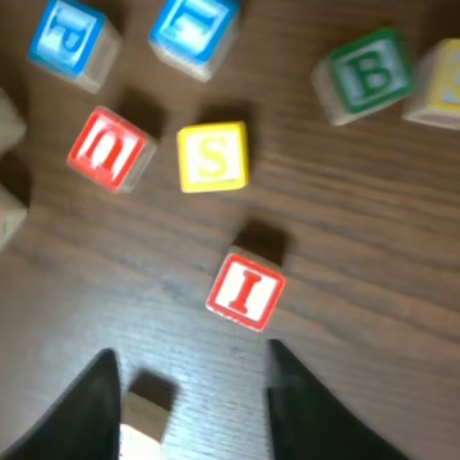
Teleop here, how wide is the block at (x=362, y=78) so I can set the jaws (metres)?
About 0.042 m.
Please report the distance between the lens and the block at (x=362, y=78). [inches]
Somewhere near 7.1 in.
